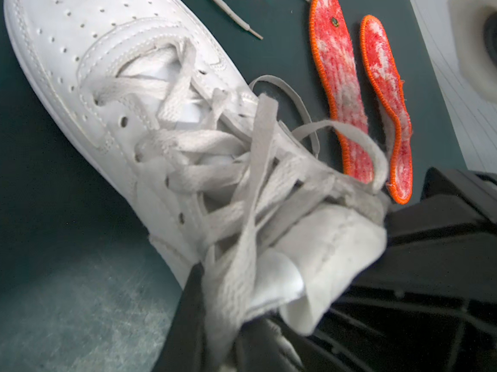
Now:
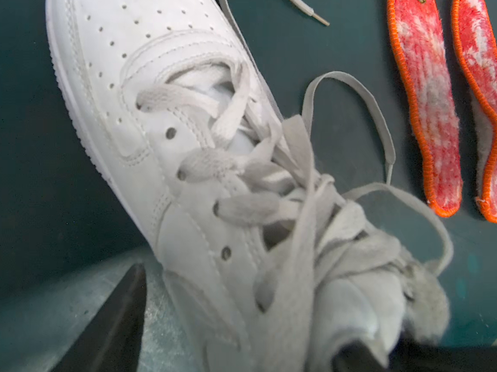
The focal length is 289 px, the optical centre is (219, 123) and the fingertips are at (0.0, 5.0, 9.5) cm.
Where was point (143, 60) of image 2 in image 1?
[94, 59]
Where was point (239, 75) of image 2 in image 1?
[184, 53]
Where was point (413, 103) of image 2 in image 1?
[332, 104]
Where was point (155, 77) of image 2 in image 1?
[105, 73]
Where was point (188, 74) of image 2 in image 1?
[136, 63]
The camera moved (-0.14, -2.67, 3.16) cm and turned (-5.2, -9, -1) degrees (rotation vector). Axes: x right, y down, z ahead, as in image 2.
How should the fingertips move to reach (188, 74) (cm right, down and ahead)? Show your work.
Match in image 1: (136, 63)
Lens distortion: small
With the camera's turn undone = (136, 63) rotated by (5.2, 9, 1) degrees = (183, 36)
Parallax in y = 36 - 74 = -38 px
Pixels from centre = 36 - 123 = -87 px
Depth = (focal length × move down - pixels from centre × move ahead) / parallax = (289 × (-2.67) - (-87) × 3.16) / (-38) = (-771.63 - (-274.92)) / (-38) = -496.71 / (-38) = 13.1 cm
Right of the camera = (x - centre x) × depth / focal length = (188 - 219) × 13.1 / 289 = -1.4 cm
Down from the camera = (y - centre y) × depth / focal length = (74 - 123) × 13.1 / 289 = -2.2 cm
From the fingertips = (right, down, depth) - fingertips = (-1.4, -2.2, 13.1) - (0.0, 5.0, 9.5) = (-1.4, -7.2, 3.6) cm
Would closing now pinch that exact spot? no
